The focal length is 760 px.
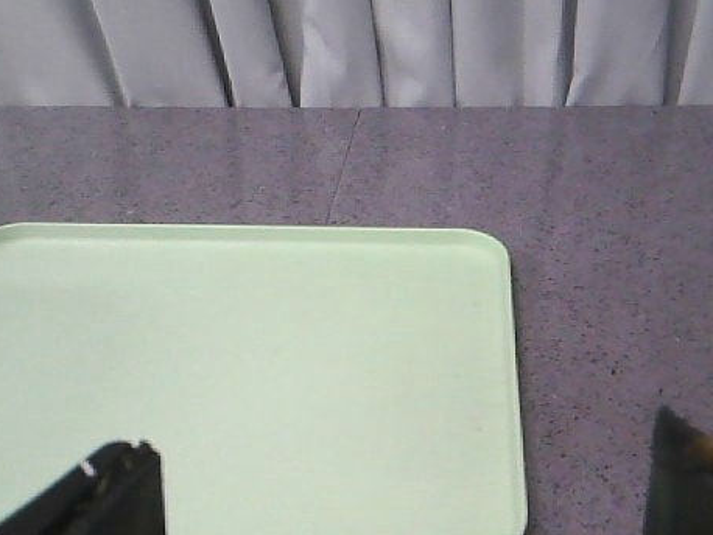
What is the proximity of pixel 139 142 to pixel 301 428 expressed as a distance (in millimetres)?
402

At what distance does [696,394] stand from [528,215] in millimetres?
198

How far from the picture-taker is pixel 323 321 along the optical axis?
0.469 m

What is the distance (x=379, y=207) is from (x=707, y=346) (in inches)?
10.04

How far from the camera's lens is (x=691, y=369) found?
1.383 ft

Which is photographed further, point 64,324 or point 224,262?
point 224,262

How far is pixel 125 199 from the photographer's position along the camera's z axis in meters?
0.619

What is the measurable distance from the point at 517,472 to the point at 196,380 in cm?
18.4

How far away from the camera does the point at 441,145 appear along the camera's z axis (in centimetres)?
66.8

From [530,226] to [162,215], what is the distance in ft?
0.909

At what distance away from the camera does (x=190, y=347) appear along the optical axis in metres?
0.454

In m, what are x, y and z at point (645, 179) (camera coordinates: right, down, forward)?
(0.226, -0.069, 0.596)

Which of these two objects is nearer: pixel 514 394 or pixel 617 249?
pixel 514 394

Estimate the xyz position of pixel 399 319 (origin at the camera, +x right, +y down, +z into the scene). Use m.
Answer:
(0.026, 0.032, 0.468)

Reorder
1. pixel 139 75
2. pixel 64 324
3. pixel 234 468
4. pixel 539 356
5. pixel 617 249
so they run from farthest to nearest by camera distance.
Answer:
1. pixel 139 75
2. pixel 617 249
3. pixel 64 324
4. pixel 539 356
5. pixel 234 468

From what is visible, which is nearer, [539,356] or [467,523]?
[467,523]

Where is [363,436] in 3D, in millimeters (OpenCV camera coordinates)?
(4, 87, 393)

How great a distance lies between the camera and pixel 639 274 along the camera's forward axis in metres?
0.496

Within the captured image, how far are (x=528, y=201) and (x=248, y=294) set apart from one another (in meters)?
0.229

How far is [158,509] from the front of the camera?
11.5cm

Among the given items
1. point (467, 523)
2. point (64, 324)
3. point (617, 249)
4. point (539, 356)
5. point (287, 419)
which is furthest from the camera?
point (617, 249)

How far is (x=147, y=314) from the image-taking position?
1.582 feet

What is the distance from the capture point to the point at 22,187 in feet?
2.126
